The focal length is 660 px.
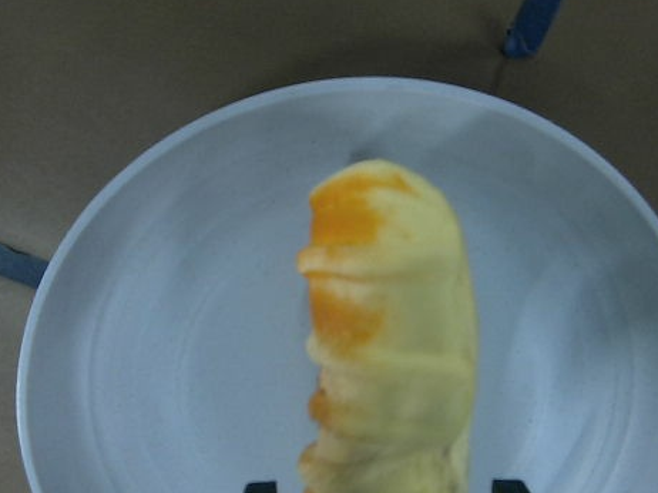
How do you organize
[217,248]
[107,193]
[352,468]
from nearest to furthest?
[352,468]
[107,193]
[217,248]

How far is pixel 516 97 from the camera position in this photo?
196 mm

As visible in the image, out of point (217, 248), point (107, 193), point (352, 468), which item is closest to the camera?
point (352, 468)

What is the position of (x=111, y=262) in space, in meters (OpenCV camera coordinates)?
(-0.062, 0.005, 0.190)

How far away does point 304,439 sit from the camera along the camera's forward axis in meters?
0.215

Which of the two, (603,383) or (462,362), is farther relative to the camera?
(603,383)

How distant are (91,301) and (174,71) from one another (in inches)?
2.77

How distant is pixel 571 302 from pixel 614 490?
0.062 m

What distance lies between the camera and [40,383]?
0.189 meters

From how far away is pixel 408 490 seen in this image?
149 millimetres

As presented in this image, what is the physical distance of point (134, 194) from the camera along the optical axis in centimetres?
18.1

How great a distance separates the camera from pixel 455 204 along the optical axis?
19.7 centimetres

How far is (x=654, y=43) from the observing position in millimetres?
192

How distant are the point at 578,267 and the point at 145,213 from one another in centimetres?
12.7

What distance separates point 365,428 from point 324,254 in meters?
0.042

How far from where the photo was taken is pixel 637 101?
19.6 centimetres

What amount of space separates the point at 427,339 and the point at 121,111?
0.366ft

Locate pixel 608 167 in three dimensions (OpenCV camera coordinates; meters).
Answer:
(0.075, -0.021, 0.178)

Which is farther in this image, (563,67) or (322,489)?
(563,67)

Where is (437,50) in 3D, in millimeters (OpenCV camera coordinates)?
(31, -56, 193)

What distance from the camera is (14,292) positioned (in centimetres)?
20.9

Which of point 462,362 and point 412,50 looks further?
point 412,50

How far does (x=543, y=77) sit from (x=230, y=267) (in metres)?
0.108
